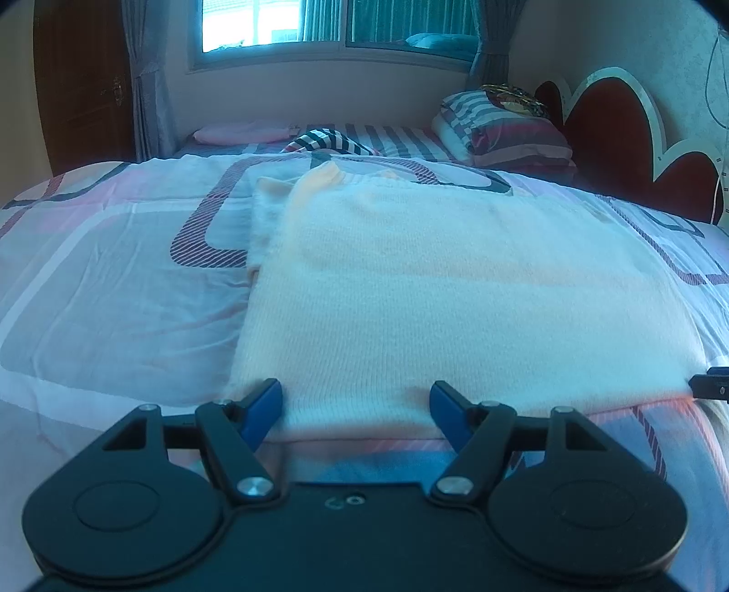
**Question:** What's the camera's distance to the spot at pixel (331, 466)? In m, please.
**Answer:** 0.132 m.

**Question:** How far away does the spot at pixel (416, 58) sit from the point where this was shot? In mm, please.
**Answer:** Estimated at 1448 mm.

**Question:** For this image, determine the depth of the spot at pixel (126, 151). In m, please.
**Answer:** Approximately 1.515 m.

